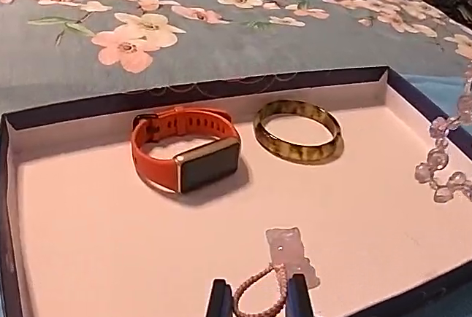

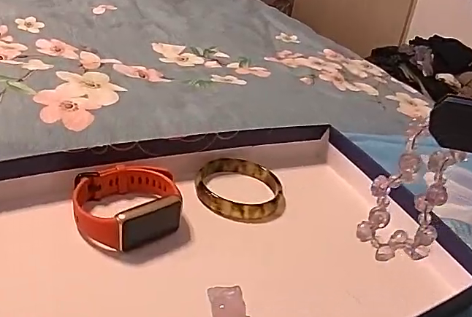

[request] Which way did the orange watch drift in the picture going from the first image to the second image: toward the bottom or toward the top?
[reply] toward the bottom
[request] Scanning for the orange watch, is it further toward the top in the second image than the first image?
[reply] no
